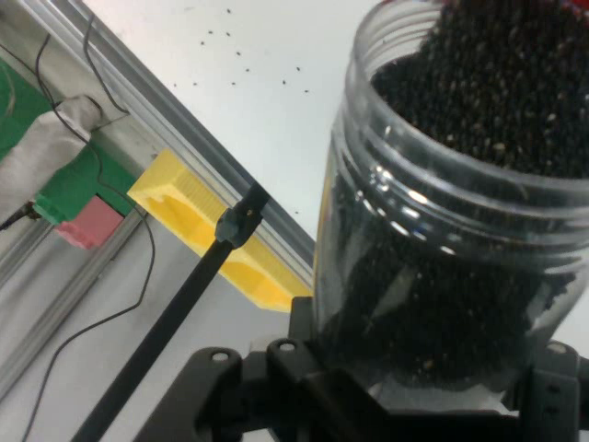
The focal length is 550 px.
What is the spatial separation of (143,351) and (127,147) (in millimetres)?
1662

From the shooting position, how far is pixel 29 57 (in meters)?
1.836

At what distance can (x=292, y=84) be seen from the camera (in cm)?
38.0

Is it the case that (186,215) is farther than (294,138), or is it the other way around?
(186,215)

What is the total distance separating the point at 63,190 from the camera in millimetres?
2033

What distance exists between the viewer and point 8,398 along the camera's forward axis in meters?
1.876

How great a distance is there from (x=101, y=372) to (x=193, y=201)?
123.3 cm

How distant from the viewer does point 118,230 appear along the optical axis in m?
2.130

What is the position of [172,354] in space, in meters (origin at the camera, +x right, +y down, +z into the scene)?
(-0.316, 0.347, 1.450)

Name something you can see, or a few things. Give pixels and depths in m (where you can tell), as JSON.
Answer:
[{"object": "jar", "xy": [450, 229]}, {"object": "aluminium rail", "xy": [185, 128], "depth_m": 0.636}]

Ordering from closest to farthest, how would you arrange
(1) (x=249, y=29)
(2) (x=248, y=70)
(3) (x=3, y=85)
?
(1) (x=249, y=29)
(2) (x=248, y=70)
(3) (x=3, y=85)

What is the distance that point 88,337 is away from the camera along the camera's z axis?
1876 mm

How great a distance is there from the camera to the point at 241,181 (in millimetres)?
675

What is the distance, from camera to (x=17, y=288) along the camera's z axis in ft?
7.153

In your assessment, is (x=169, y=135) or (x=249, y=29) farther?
(x=169, y=135)

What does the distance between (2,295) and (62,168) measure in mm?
676

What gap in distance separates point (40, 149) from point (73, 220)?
0.349 m

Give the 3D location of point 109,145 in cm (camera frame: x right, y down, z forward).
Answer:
(-70.0, -28.6, 211.4)
